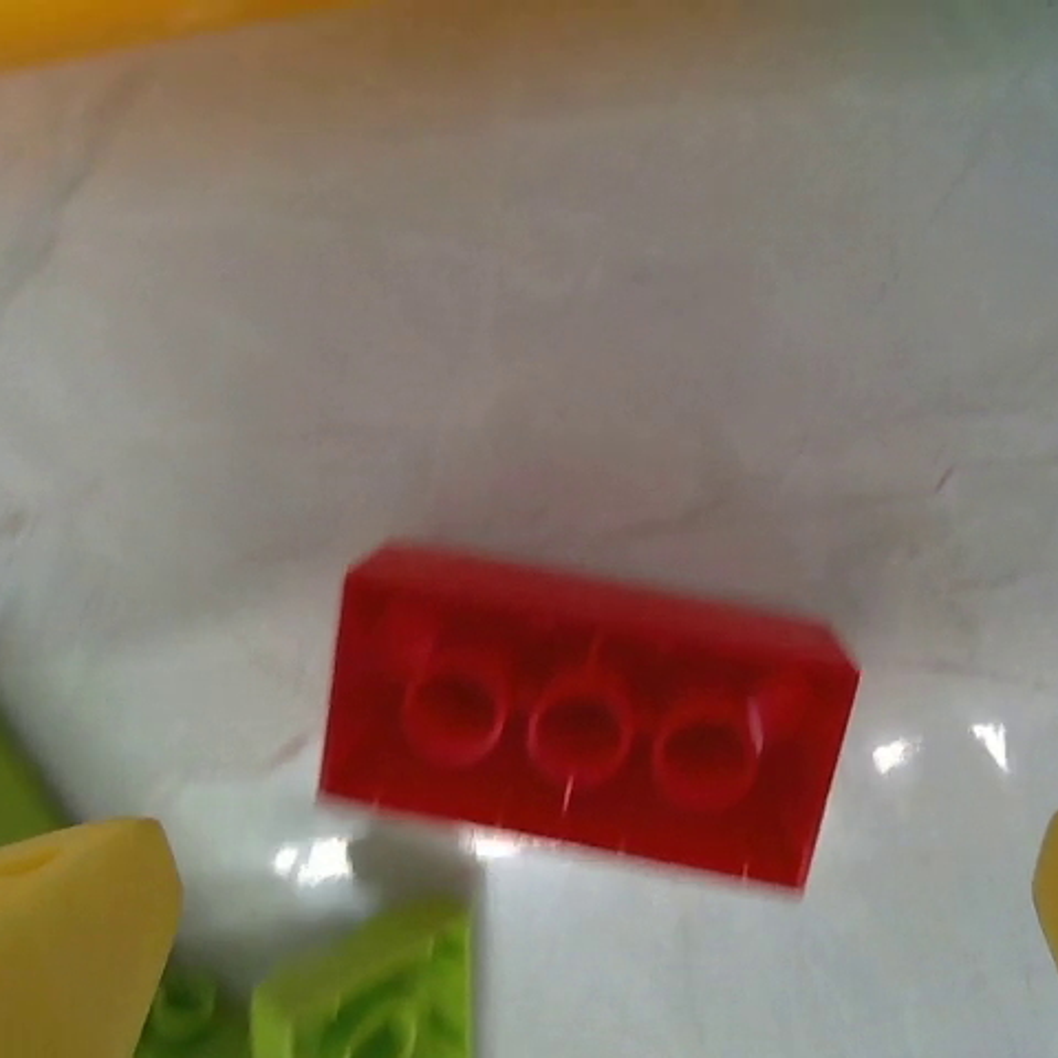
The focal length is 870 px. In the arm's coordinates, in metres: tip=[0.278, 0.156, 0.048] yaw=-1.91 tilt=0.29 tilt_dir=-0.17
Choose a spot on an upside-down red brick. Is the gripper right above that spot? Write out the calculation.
Upside-down red brick: at (589, 715)
Going straight down, the gripper lands at: (609, 782)
Error right in the image ≈ -0.002 m
Error up in the image ≈ 0.010 m
Image right, in the arm's axes = (cos(yaw), sin(yaw)) = (cos(-1.91), sin(-1.91)) = (-0.333, -0.943)
Image up, in the arm's axes = (-sin(yaw), cos(yaw)) = (0.943, -0.333)
Move = error right · image right + error up · image up = -0.002 · (-0.333, -0.943) + 0.010 · (0.943, -0.333) = (0.010, -0.001) m
Target = tip + move = (0.278, 0.156) + (0.010, -0.001) = (0.288, 0.155) m
Distance to move = √(0.010² + (-0.001)²) = 0.010 m
Lined up (within 0.02 m)? 0.010 < 0.02, so yes
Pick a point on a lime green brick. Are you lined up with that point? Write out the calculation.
Lime green brick: at (347, 995)
Going straight down, the gripper lands at: (609, 782)
Error right in the image ≈ -0.036 m
Error up in the image ≈ -0.031 m
Image right, in the arm's axes = (cos(yaw), sin(yaw)) = (cos(-1.91), sin(-1.91)) = (-0.333, -0.943)
Image up, in the arm's axes = (-sin(yaw), cos(yaw)) = (0.943, -0.333)
Move = error right · image right + error up · image up = -0.036 · (-0.333, -0.943) + (-0.031) · (0.943, -0.333) = (-0.017, 0.044) m
Target = tip + move = (0.278, 0.156) + (-0.017, 0.044) = (0.261, 0.200) m
Distance to move = √((-0.017)² + 0.044²) = 0.047 m
Lined up (within 0.02 m)? 0.047 ≥ 0.02, so no
